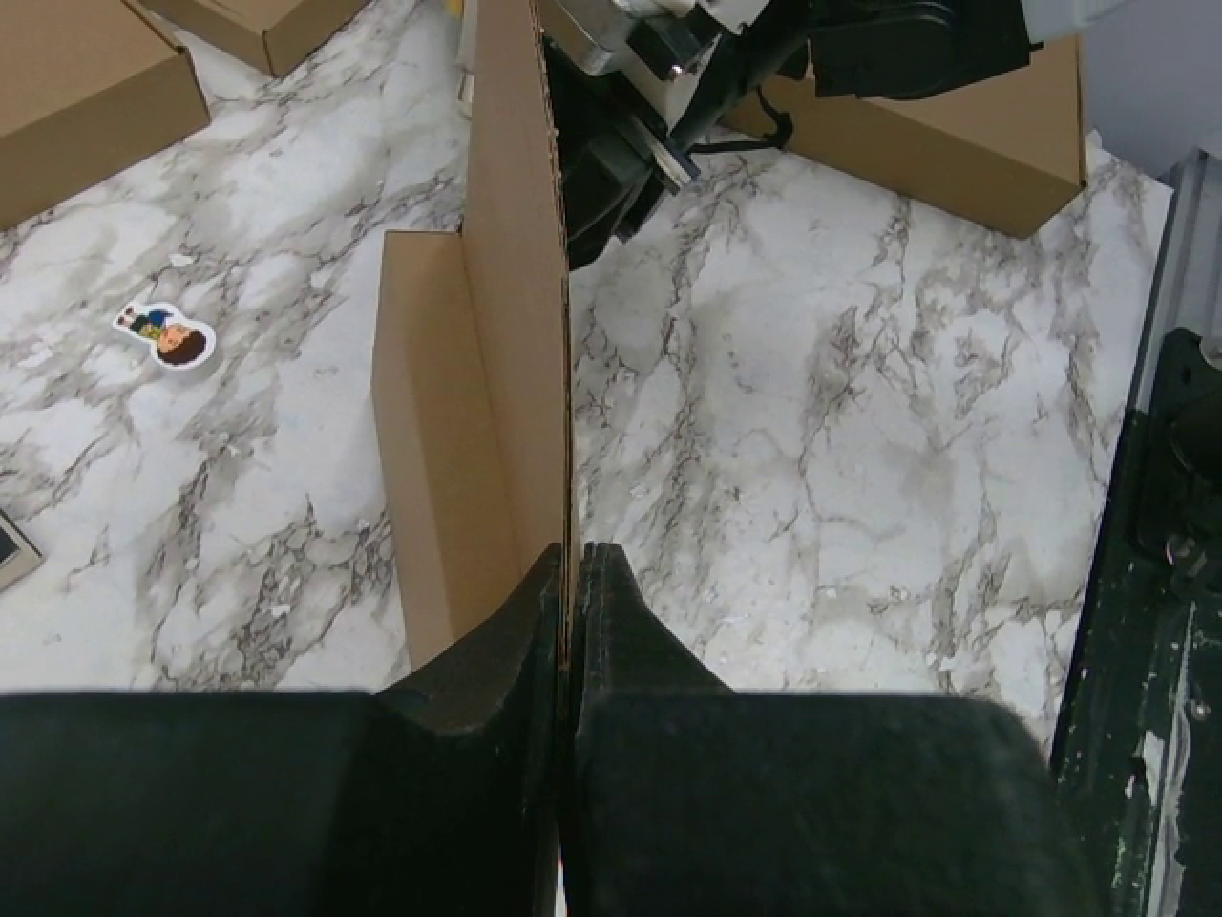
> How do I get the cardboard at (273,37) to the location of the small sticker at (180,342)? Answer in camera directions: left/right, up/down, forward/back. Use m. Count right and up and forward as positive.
-0.015, -0.195, -0.069
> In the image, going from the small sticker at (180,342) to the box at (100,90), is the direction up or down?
up
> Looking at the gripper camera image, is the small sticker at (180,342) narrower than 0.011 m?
no
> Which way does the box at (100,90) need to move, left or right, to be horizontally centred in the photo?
right
